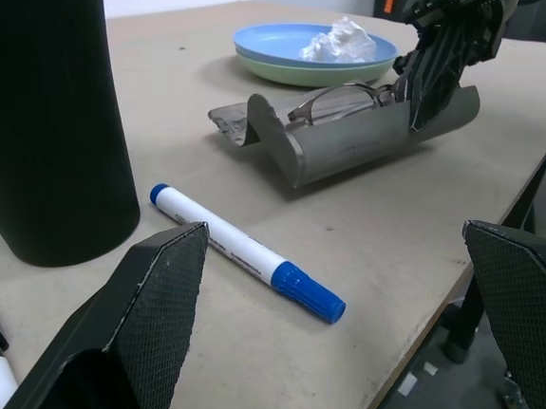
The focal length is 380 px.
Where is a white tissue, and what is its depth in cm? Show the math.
Position in the image: (339, 43)
Edges: (311, 40), (372, 40)
Span in the image = 372 - 311 = 61 px
Real span ≈ 6.5 cm
Depth = focal length * real span / span in the image = 380 * 6.5 / 61 = 40.5 cm
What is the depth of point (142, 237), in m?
0.182
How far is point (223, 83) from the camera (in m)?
0.386
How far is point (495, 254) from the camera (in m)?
0.086
